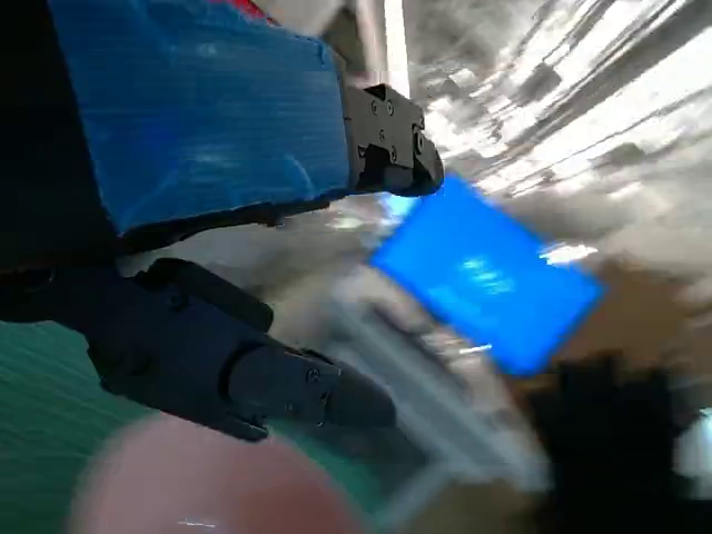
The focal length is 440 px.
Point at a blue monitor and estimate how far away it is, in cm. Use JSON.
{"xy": [473, 266], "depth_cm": 123.2}
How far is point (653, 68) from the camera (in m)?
3.002
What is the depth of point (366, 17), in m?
4.897
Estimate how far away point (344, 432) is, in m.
1.397
